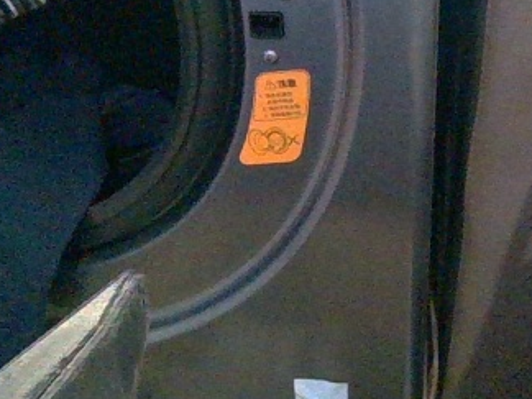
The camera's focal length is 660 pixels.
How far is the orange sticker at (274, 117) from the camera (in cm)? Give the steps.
True size: about 3.2 cm
Opposite edges: (251, 112), (306, 124)
Size in pixels = sqrt((306 - 251)^2 + (124 - 112)^2) = 56 px
Depth = focal length * true size / size in pixels = 660 * 3.2 / 56 = 37.7 cm
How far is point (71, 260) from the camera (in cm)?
46.3
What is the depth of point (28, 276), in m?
0.433
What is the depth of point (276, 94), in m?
0.364
